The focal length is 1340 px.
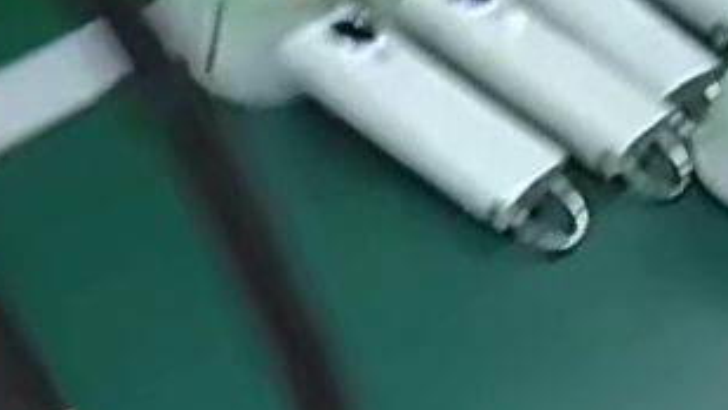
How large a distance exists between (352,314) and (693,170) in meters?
0.159

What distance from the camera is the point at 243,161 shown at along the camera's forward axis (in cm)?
60.5

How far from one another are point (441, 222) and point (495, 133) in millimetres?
68

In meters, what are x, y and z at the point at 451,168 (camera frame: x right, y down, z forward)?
(0.034, -0.014, 0.519)

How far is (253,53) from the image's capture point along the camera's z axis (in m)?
0.558

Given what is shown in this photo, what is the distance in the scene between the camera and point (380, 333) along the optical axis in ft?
1.926

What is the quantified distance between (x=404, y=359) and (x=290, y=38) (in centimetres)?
14.7

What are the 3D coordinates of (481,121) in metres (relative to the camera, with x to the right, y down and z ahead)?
(0.046, -0.033, 0.528)

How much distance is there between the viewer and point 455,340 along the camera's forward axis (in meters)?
0.579

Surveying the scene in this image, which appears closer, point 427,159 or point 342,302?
point 427,159

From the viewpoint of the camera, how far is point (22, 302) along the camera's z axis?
0.586m

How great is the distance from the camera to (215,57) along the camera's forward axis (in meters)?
0.564

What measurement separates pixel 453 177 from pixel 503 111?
4.0 centimetres

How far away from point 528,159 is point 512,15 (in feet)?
0.253

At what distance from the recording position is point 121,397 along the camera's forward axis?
0.593 meters

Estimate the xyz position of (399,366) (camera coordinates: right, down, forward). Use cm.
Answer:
(1.5, 7.0, 58.5)

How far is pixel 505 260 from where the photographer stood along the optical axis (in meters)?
0.572

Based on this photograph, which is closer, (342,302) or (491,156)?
(491,156)

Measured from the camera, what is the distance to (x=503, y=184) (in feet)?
1.685

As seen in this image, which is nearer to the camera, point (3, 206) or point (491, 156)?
point (491, 156)

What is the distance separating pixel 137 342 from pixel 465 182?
0.178 metres
